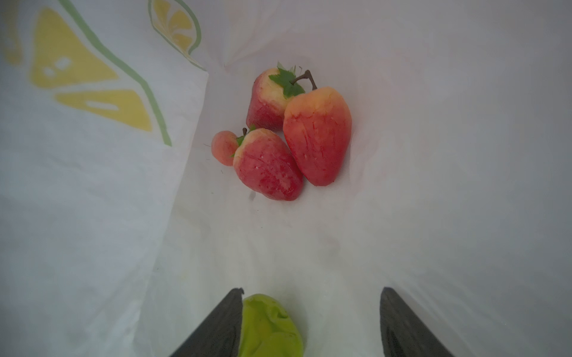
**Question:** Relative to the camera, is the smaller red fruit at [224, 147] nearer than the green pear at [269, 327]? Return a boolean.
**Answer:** False

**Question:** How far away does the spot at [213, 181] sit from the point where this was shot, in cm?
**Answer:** About 27.7 cm

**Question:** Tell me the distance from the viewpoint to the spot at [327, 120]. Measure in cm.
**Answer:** About 14.9 cm

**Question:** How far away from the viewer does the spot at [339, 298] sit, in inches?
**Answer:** About 6.0 in

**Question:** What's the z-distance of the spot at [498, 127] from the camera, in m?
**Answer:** About 0.119 m

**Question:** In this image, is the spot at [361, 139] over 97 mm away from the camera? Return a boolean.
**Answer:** True

